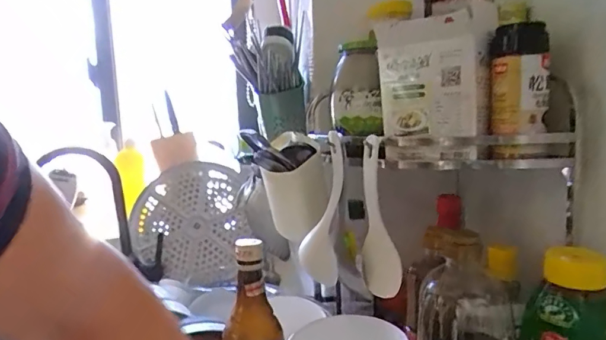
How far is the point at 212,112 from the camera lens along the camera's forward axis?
129.3cm

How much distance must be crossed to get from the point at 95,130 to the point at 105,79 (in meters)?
0.142

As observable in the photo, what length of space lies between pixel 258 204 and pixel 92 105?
69.7 cm

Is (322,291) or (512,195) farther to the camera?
(322,291)

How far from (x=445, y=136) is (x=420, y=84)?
0.066 metres

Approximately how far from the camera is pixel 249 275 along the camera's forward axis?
0.500m

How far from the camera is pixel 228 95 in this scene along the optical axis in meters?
1.358

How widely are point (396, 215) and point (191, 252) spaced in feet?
1.801

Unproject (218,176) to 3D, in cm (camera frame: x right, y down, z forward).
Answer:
(-21.5, 1.6, 117.1)

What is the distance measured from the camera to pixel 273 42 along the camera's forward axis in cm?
73.1

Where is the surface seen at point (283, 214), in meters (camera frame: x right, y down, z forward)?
(-0.027, 0.062, 0.636)

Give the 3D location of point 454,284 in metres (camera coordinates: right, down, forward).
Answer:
(0.151, 0.114, 0.457)

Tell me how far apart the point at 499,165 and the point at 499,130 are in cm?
4.1

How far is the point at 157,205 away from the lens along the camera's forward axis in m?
1.137

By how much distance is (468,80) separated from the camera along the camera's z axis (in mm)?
497

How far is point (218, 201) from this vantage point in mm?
1157

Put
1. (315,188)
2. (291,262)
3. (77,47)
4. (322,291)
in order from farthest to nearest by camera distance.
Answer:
(77,47), (291,262), (322,291), (315,188)

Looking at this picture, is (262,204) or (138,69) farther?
(138,69)

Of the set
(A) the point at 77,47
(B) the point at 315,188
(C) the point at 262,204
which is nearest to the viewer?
(B) the point at 315,188

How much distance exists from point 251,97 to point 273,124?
506 mm

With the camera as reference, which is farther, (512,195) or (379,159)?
(512,195)

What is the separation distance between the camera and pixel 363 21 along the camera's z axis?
62.1 cm

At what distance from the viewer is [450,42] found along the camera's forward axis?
0.504m
